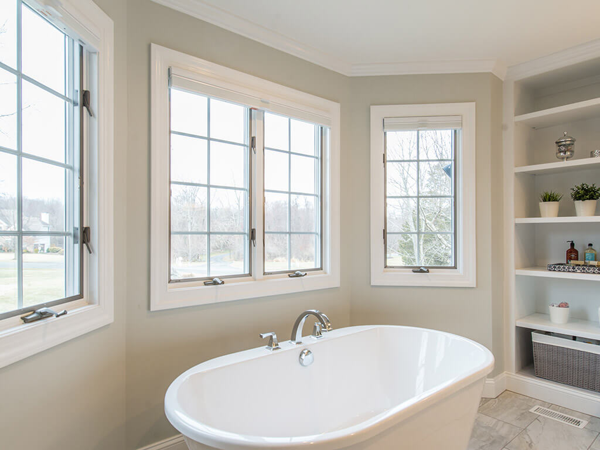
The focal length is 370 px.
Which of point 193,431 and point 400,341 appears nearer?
point 193,431

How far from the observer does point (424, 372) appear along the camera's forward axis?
2268mm

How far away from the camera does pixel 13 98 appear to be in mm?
1223

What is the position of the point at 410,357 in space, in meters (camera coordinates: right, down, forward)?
(0.70, 0.84, 2.32)

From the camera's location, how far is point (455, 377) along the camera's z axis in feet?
5.45

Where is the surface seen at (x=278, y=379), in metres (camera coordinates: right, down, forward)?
(-0.11, 0.81, 1.91)

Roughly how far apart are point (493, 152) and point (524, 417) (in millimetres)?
1892

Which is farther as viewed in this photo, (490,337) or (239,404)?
(490,337)

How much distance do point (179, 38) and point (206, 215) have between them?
990mm

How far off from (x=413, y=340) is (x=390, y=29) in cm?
200

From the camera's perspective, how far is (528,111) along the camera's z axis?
122 inches

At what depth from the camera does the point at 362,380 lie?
2.28 m

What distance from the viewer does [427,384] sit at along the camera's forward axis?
7.33 ft

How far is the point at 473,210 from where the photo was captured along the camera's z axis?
278 cm

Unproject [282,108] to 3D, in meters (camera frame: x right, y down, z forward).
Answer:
(-0.12, -0.78, 2.46)

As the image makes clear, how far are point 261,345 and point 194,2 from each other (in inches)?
80.9

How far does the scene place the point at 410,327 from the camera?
2.35 meters

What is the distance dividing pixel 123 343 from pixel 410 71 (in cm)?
266

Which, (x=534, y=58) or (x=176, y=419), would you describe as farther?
(x=534, y=58)

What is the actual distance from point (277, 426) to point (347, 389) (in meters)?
0.51

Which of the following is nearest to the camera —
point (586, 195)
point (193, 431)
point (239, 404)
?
point (193, 431)

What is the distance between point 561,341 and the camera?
271 centimetres

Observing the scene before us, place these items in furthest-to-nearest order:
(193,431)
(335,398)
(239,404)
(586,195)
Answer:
(586,195) → (335,398) → (239,404) → (193,431)
